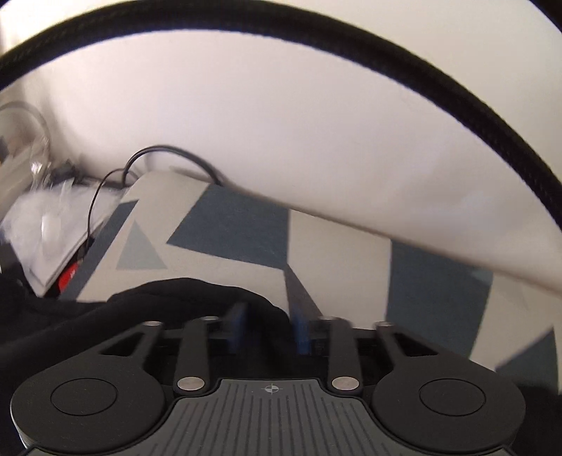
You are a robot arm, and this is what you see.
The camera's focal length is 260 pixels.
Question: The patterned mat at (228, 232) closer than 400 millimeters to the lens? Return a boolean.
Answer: true

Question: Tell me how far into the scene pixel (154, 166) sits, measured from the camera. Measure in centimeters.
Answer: about 24.1 centimeters

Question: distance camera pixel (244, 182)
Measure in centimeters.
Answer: about 20.8 centimeters

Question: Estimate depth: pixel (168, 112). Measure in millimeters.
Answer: about 189 millimeters

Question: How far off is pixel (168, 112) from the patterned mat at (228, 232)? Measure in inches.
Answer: about 4.5 inches

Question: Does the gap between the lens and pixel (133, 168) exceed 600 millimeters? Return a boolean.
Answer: false

